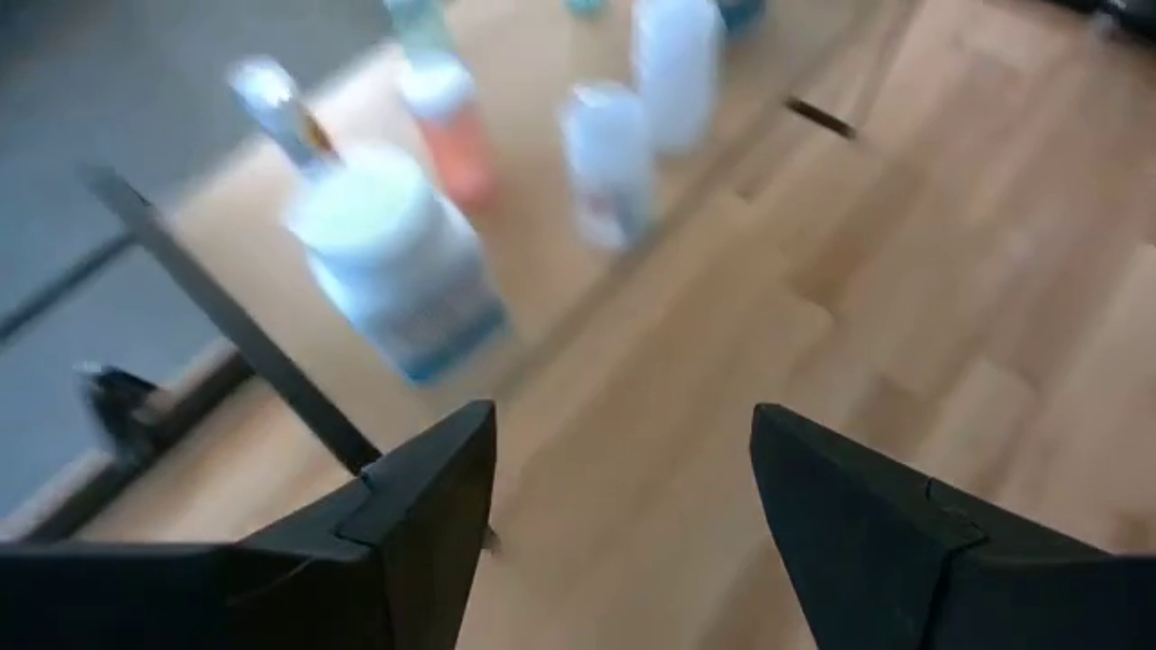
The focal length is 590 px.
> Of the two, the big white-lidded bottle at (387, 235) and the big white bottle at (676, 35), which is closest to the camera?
In this photo, of the big white-lidded bottle at (387, 235) and the big white bottle at (676, 35), the one closer to the camera is the big white-lidded bottle.
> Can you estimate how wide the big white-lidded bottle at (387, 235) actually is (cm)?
The width of the big white-lidded bottle at (387, 235) is 4.7 centimeters.
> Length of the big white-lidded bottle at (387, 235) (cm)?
A ruler laid along the big white-lidded bottle at (387, 235) would read about 8.0 centimeters.
